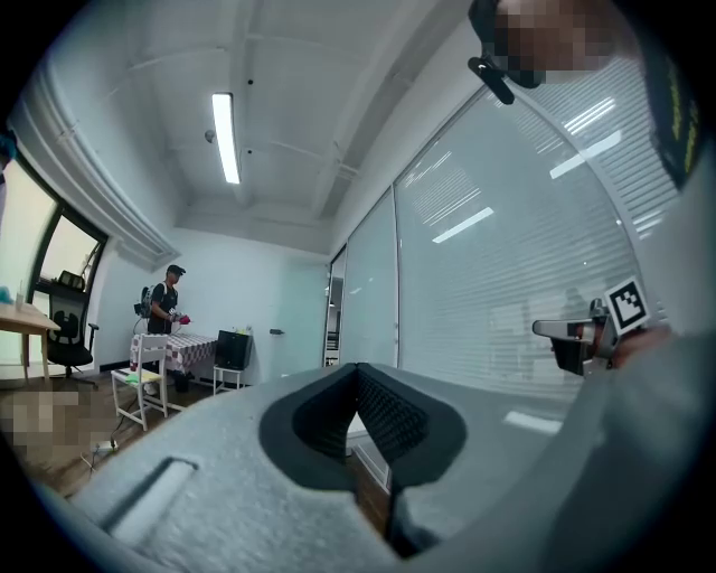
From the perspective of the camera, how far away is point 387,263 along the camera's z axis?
127.6 cm

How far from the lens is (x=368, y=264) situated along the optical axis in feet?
5.22

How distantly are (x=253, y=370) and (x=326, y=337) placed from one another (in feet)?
4.30

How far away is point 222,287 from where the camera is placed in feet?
7.64

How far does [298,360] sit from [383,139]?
3.43 m

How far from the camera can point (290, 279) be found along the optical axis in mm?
2807

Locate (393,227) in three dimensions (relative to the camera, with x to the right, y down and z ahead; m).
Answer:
(0.280, -0.441, 1.277)

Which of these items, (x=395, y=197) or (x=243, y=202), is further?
(x=243, y=202)

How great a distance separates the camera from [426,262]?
0.91m

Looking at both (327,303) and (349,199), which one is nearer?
(349,199)

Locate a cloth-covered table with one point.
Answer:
(178,348)

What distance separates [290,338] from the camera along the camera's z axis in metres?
2.58

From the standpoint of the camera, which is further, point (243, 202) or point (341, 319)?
point (243, 202)

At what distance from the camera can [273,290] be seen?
104.38 inches

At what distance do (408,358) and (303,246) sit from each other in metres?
2.81

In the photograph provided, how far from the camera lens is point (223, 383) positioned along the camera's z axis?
1.98m

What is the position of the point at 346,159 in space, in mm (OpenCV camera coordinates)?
(-177, -1936, 2281)

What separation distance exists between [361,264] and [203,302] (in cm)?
260.8

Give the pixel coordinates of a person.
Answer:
(166, 302)
